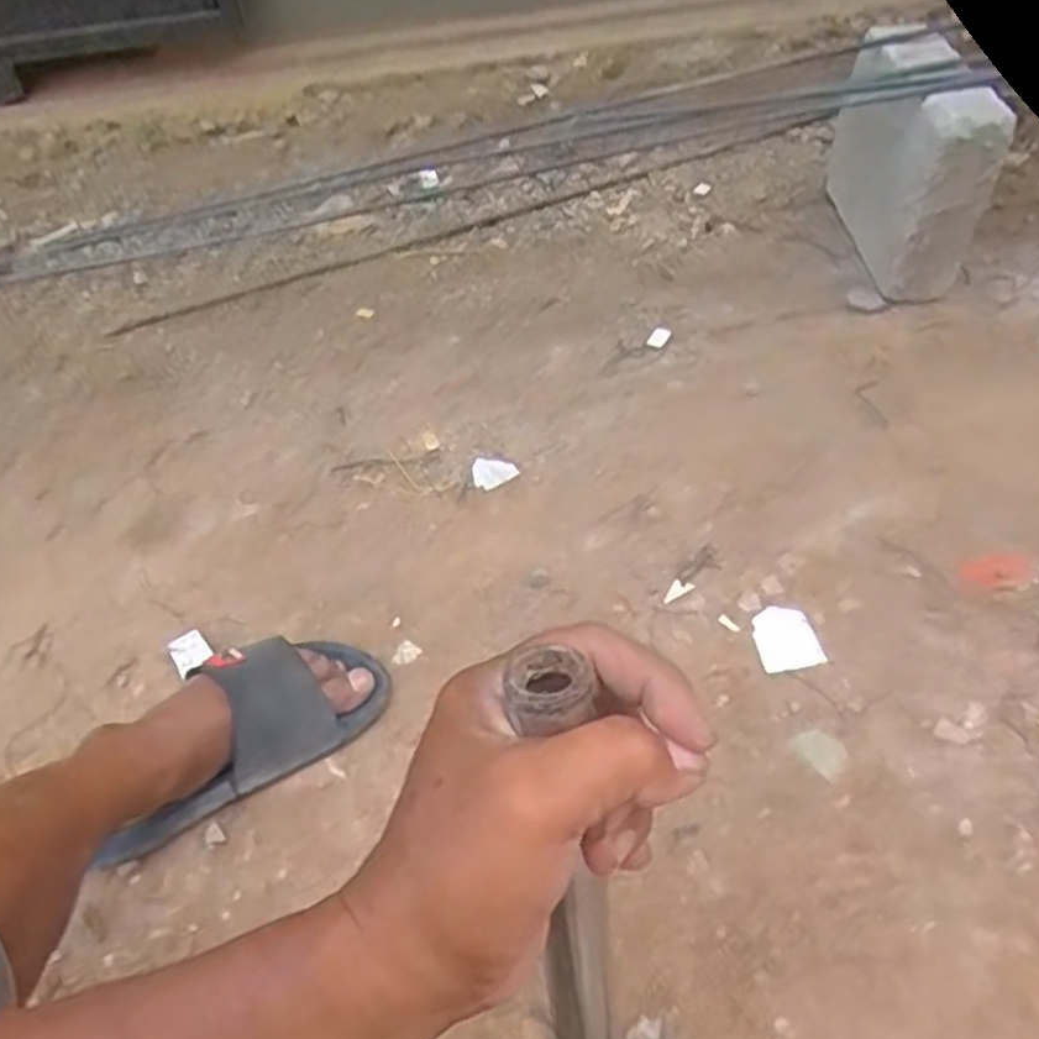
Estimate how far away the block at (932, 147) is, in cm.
100.9
